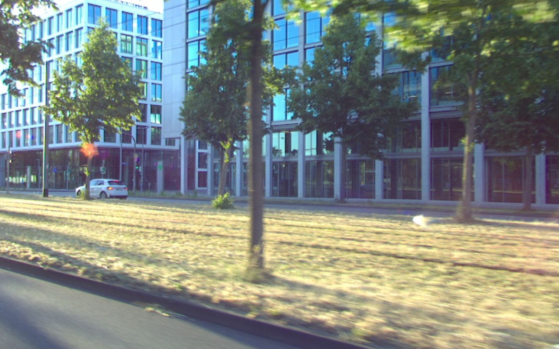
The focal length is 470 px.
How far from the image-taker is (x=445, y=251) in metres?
9.13

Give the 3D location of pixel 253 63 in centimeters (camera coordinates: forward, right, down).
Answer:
(570, -32, -130)

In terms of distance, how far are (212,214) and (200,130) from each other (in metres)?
20.6

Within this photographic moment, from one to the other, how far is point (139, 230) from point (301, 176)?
3418cm

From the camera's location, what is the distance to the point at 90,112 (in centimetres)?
2574

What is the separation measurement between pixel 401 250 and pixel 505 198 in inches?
1758

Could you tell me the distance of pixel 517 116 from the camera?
82.7ft

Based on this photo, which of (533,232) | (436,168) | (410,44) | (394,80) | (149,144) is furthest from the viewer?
(149,144)

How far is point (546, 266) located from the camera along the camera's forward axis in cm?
777

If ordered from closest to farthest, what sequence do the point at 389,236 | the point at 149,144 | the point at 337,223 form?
the point at 389,236 → the point at 337,223 → the point at 149,144

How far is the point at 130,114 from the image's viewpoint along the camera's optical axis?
26.2 meters

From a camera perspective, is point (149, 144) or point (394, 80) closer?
point (394, 80)

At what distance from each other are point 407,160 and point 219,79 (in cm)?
2579

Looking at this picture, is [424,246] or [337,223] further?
[337,223]

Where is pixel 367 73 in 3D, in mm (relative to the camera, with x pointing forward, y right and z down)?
(29530, 5171, -5923)

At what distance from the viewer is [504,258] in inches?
335

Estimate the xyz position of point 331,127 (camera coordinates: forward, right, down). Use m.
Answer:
(31.06, 3.24, -2.95)

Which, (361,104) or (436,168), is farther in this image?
(436,168)

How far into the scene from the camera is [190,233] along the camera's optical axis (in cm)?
1135

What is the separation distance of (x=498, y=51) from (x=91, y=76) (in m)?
19.4

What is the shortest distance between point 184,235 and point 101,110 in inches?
705

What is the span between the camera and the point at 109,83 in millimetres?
24829

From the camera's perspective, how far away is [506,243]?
34.1 ft
